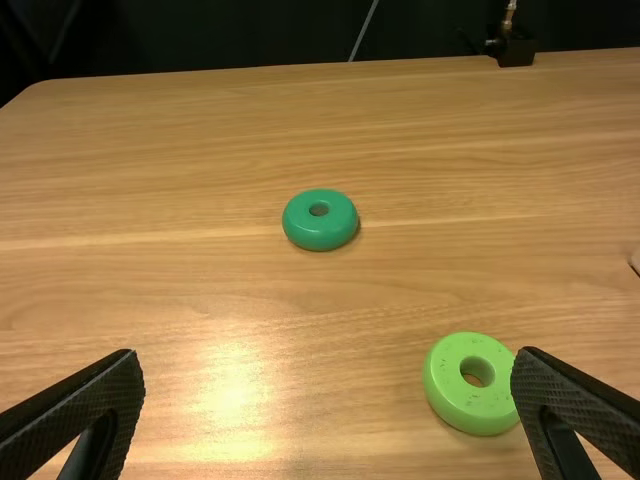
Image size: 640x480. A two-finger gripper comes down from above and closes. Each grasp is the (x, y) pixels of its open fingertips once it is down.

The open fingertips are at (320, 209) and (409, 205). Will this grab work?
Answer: No

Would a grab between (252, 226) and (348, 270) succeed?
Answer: No

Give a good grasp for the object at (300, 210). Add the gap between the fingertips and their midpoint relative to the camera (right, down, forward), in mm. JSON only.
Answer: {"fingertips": [[270, 227], [370, 221]], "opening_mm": 78, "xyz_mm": [-2, -10, 306]}

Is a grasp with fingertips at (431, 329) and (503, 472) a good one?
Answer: Yes

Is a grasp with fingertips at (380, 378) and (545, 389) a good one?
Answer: Yes

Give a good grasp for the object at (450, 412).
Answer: [[406, 355], [536, 427]]

